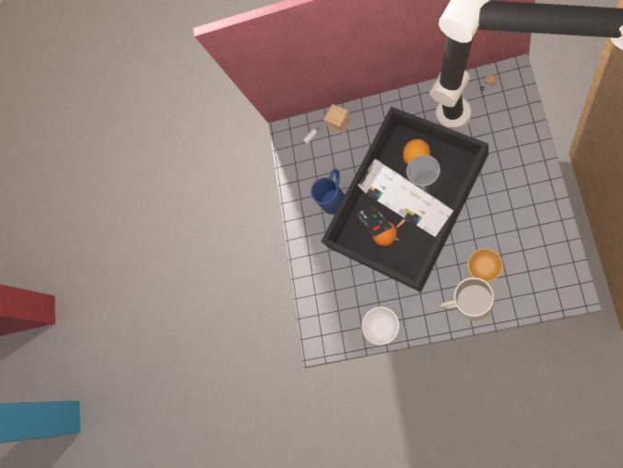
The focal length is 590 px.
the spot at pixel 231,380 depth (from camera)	238 cm
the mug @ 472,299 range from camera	136 cm
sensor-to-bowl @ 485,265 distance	137 cm
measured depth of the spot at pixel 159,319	254 cm
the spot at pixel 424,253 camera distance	142 cm
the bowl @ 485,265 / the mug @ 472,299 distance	9 cm
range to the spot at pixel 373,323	142 cm
